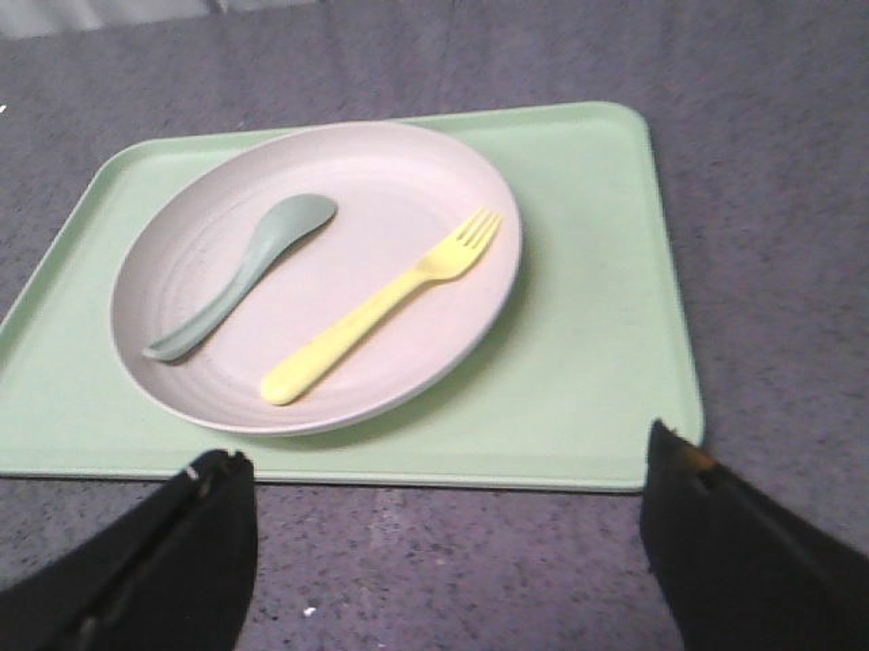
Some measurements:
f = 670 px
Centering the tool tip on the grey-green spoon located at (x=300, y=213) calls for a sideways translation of 84 mm left.
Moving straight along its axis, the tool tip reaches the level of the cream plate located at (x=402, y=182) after 330 mm.
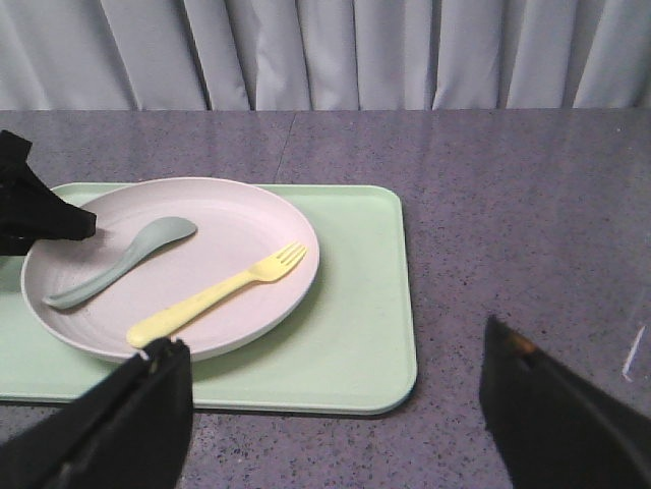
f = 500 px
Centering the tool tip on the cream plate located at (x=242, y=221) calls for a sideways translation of 83 mm left.
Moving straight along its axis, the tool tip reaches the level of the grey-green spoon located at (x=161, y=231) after 331 mm.
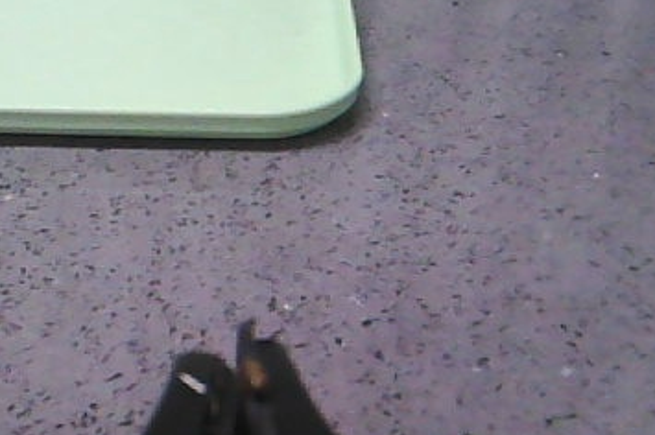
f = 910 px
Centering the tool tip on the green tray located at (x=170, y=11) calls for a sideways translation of 24 mm left.
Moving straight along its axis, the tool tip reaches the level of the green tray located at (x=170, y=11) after 289 mm.
